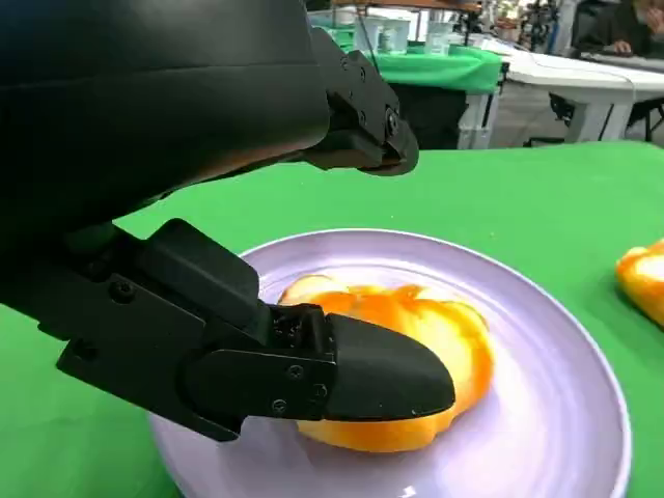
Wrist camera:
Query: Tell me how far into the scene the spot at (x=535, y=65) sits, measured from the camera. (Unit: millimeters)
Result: The spot at (x=535, y=65) has a depth from the camera of 1049 millimeters.
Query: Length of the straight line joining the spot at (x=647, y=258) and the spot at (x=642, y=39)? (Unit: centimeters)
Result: The segment joining the spot at (x=647, y=258) and the spot at (x=642, y=39) has a length of 256.7 centimeters.
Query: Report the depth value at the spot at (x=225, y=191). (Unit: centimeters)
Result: Along the camera's viewing axis, the spot at (x=225, y=191) is 38.5 centimeters out.
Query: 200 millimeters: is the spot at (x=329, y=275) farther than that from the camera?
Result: Yes
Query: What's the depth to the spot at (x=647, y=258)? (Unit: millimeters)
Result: The camera sees the spot at (x=647, y=258) at a depth of 248 millimeters.
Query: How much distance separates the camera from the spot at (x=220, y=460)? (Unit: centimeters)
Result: The range from the camera to the spot at (x=220, y=460) is 14.9 centimeters.
